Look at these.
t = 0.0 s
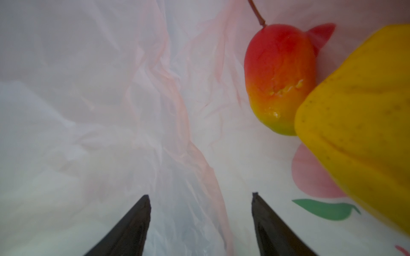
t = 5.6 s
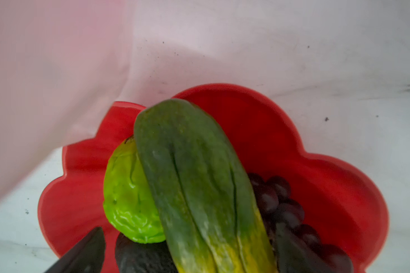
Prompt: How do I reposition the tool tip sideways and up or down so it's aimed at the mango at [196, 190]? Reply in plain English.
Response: I'd say 0.1 inches to the right and 1.3 inches up.

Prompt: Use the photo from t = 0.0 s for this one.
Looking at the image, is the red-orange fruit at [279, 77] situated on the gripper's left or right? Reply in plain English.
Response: Easy: right.

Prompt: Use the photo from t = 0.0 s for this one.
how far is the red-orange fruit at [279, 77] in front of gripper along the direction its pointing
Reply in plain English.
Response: 1.4 inches or so.

